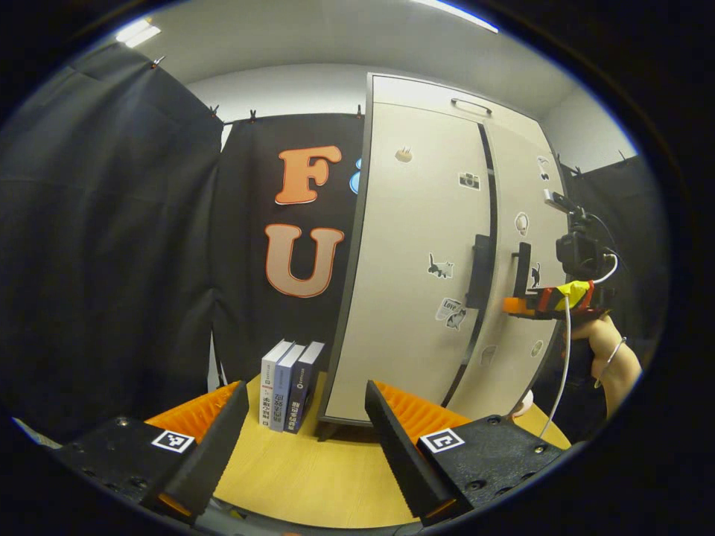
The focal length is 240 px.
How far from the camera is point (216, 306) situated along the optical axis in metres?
0.881

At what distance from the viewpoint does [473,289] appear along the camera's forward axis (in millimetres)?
397

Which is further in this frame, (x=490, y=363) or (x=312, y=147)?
(x=312, y=147)

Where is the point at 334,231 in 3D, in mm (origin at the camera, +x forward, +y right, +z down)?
(887, -86, -155)

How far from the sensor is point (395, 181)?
42.1cm

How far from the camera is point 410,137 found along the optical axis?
420mm

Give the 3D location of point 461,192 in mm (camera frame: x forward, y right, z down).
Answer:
(424, 214, -167)

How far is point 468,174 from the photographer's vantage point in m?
0.423

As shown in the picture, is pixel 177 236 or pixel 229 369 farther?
pixel 229 369

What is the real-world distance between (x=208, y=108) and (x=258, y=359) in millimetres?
1320

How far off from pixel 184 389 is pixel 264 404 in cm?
64.2

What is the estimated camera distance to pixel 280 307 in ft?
2.957

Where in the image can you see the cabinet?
[430,97]

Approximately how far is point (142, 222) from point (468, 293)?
0.874 m

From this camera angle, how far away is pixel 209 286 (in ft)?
2.820

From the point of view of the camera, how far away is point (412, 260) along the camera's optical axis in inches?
16.67

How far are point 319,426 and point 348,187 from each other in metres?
0.929

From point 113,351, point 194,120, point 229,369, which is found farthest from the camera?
point 229,369
